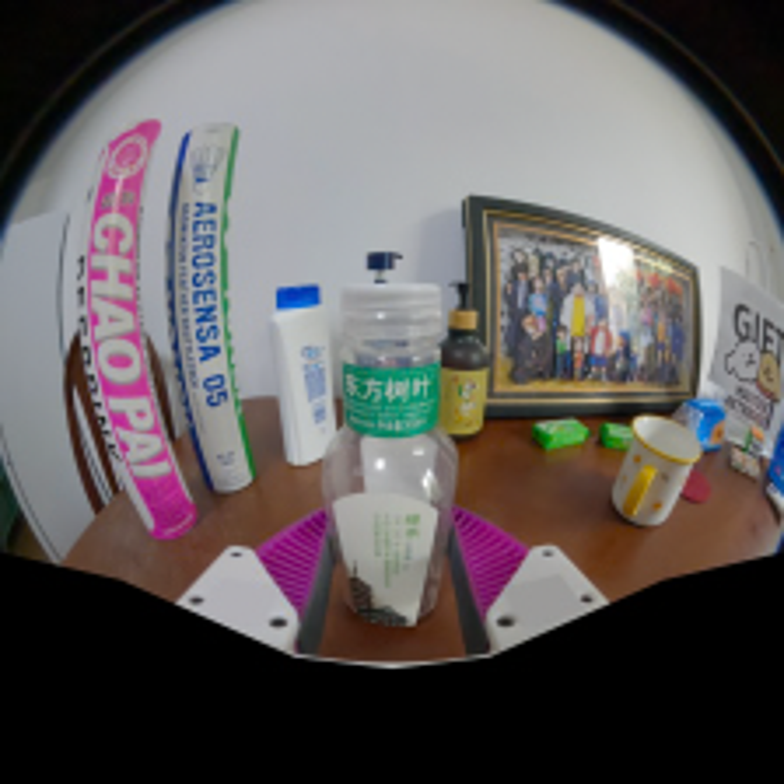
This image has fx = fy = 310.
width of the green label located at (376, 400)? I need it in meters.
Around 0.032 meters.
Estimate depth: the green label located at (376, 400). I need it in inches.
Around 4.0 inches.
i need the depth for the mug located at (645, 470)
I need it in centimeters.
Around 18.5 centimeters.
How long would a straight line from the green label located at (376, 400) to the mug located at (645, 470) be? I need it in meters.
Around 0.245 meters.
